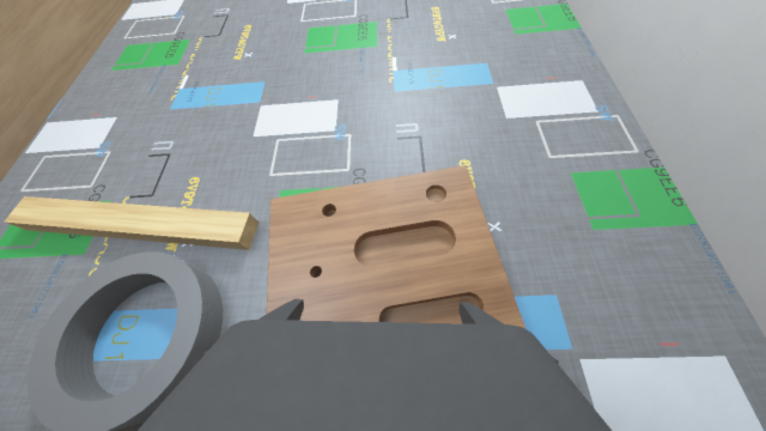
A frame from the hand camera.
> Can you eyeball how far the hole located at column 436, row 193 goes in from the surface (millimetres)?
~6 mm
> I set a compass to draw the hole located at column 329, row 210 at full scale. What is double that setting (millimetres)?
~11 mm
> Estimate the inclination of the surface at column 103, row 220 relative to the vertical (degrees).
~90 deg
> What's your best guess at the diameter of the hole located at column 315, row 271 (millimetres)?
~9 mm
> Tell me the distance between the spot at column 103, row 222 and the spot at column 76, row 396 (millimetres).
~129 mm
